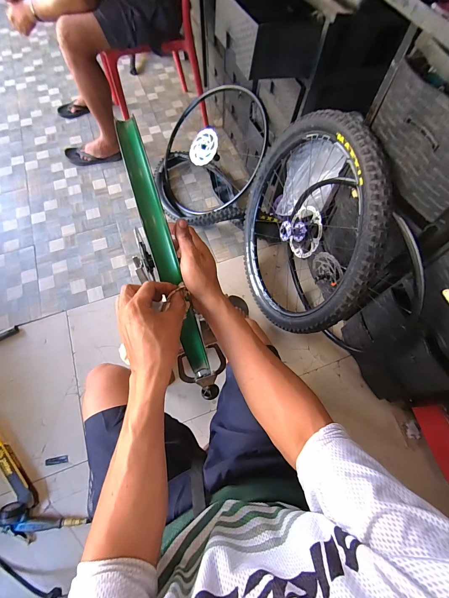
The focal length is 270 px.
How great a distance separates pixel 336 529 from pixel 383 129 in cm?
78.9

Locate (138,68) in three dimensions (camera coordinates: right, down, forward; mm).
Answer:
(-606, -1618, 1920)

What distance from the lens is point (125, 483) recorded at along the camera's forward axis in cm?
31.4

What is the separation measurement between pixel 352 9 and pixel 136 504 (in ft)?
3.839

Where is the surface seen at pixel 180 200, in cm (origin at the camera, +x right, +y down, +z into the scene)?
(-22.9, -52.2, 144.2)

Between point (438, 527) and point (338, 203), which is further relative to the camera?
point (338, 203)

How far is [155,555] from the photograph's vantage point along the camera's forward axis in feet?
1.060

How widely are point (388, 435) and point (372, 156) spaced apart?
0.948 metres

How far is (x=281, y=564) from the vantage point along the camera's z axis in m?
0.282

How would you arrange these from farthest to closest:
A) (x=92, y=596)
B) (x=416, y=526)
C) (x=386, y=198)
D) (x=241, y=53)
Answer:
(x=241, y=53) → (x=386, y=198) → (x=92, y=596) → (x=416, y=526)

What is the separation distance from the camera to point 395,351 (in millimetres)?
836

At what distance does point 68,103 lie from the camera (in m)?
1.766

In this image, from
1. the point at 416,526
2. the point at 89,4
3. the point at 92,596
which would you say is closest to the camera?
the point at 416,526

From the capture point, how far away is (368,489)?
0.872 ft

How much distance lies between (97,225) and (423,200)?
4.356 ft

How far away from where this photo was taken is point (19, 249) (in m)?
1.324

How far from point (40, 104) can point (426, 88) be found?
7.123ft

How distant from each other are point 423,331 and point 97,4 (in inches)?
64.05

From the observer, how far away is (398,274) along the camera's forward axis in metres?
0.803

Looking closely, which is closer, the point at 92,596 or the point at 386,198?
the point at 92,596

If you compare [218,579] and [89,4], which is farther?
[89,4]

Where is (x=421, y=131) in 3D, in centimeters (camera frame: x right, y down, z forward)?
(40.8, -34.7, 56.6)

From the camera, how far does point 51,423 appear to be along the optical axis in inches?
40.01
